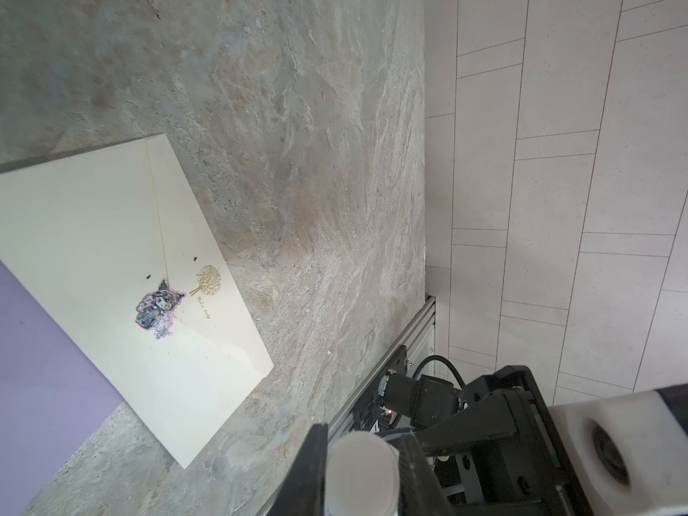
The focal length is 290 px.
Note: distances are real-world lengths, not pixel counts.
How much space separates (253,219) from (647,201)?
0.67 metres

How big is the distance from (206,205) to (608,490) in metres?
0.28

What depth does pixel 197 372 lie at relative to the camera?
0.24 meters

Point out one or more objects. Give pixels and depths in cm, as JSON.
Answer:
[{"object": "glittery sticker", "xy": [157, 313], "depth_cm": 21.4}]

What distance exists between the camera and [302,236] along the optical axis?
337 millimetres

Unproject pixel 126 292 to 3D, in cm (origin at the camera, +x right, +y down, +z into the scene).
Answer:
(-14.6, 2.2, 19.9)

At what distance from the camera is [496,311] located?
0.70 meters

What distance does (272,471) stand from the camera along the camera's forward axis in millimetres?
324

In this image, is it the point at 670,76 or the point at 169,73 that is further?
the point at 670,76

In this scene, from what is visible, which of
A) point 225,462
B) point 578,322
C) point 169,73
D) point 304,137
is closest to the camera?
point 169,73

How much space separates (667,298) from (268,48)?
0.76 m

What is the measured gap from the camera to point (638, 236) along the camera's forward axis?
519 millimetres

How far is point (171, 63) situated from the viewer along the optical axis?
0.711 feet

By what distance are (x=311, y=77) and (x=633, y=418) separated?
14.32 inches

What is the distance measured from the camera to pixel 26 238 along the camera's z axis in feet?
0.53

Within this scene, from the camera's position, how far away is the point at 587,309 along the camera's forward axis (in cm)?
59.3

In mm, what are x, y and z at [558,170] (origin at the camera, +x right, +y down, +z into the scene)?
(425, -161, 561)

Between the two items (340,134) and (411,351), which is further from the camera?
(411,351)
